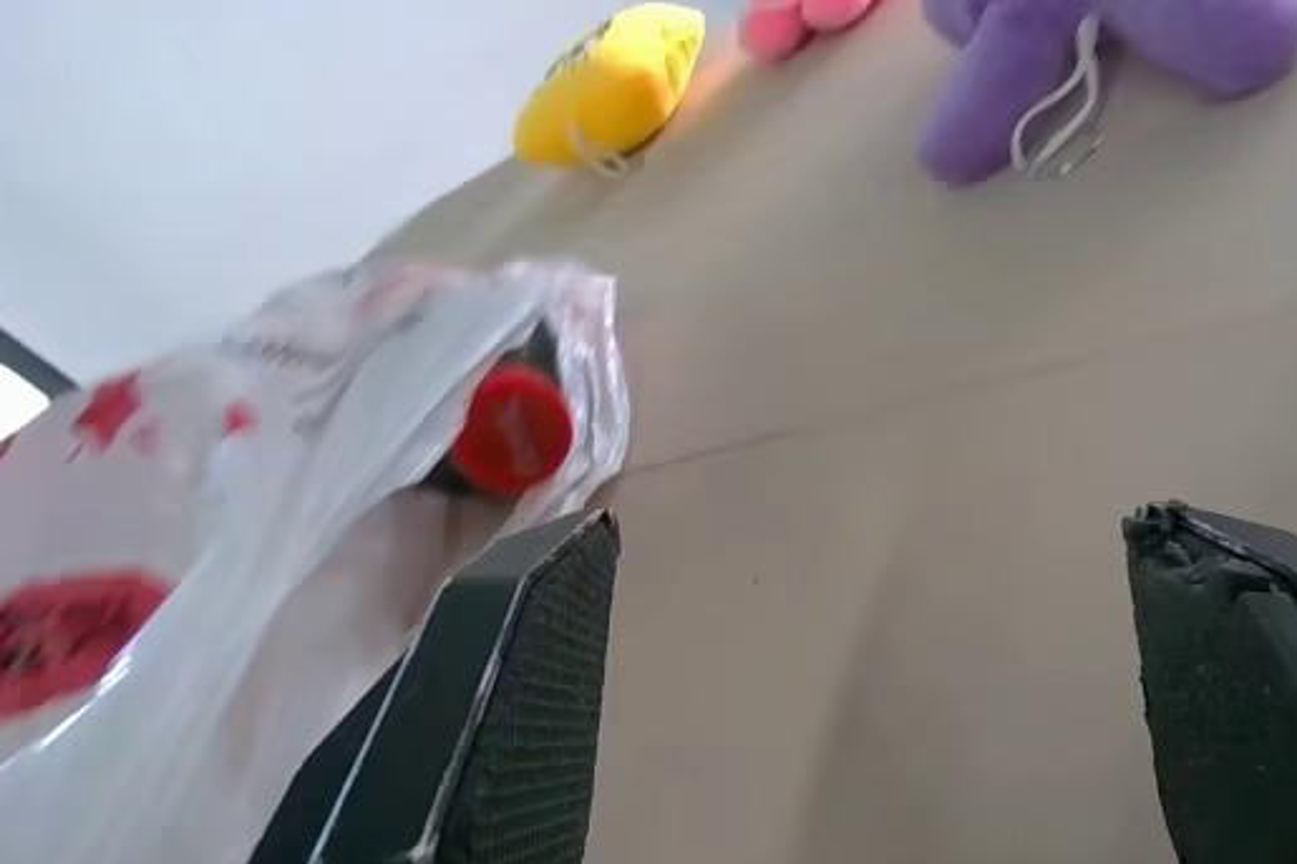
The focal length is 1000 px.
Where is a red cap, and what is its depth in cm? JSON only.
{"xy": [515, 444], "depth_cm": 25.0}
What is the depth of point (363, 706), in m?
0.07
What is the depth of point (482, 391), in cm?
24.6
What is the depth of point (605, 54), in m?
0.48
